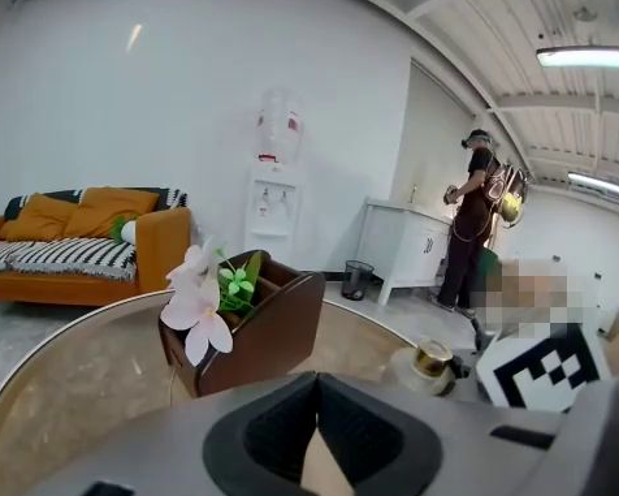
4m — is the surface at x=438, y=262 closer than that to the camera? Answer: Yes
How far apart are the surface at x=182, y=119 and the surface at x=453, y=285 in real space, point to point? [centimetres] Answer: 260.8cm
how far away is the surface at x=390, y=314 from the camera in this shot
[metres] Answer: 1.393m
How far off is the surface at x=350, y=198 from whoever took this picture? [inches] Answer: 67.6in
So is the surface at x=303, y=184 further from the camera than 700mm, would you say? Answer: Yes
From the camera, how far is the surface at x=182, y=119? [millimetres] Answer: 1128mm
